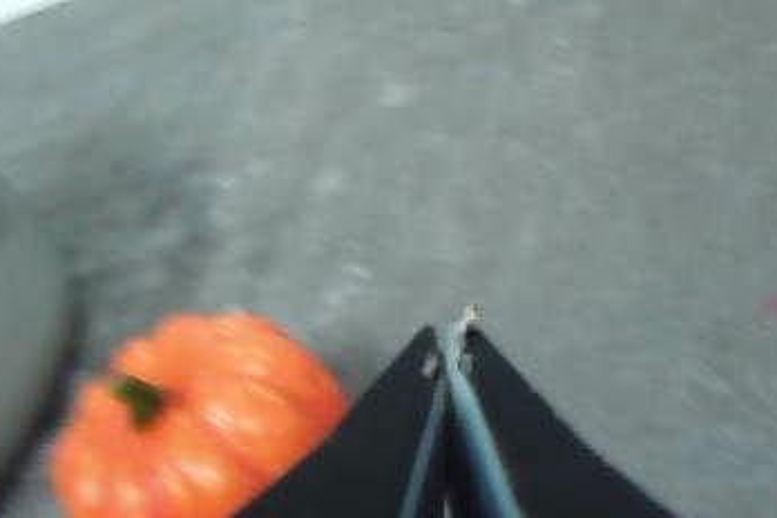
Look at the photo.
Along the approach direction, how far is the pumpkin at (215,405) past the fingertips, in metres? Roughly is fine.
about 0.11 m
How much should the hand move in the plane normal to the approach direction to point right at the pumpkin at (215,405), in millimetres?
62 mm left / 88 mm down
